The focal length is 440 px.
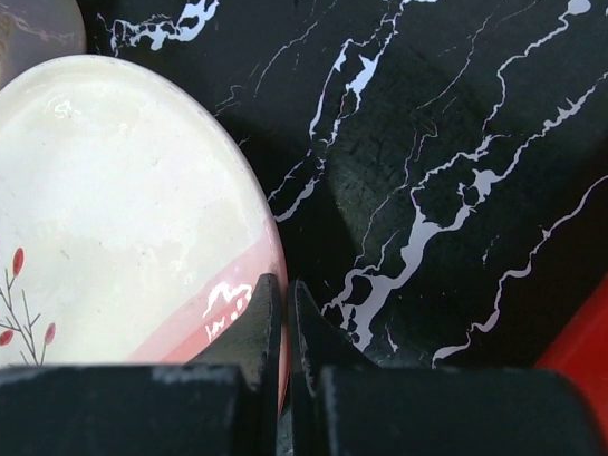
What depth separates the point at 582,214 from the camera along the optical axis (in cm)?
15.8

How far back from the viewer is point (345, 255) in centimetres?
18.7

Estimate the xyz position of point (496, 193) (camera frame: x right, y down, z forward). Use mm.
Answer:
(73, -13, 167)

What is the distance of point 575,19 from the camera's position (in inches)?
6.22

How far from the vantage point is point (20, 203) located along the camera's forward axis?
214mm

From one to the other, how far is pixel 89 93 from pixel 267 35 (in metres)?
0.083

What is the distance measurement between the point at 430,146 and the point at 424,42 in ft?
0.137

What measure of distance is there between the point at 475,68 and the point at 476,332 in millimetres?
102

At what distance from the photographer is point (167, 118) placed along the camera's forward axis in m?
0.172

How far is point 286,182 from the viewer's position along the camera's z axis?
196 millimetres

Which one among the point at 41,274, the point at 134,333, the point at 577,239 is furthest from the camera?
the point at 41,274

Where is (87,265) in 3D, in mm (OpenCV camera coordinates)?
(-102, 18, 202)

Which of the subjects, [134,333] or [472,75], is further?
[134,333]

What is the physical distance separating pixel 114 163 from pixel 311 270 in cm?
9.9

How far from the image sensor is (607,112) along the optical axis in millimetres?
155

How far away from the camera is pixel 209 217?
0.554 feet

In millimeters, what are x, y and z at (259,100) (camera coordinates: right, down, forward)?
(-21, -58, 200)

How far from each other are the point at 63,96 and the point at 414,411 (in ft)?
0.697

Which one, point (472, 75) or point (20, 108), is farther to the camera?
point (20, 108)

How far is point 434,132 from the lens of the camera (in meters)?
0.174

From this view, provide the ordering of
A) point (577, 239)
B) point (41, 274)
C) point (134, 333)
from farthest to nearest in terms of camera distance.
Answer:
point (41, 274) → point (134, 333) → point (577, 239)

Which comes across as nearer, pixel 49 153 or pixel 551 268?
pixel 551 268

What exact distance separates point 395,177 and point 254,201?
2.43 inches
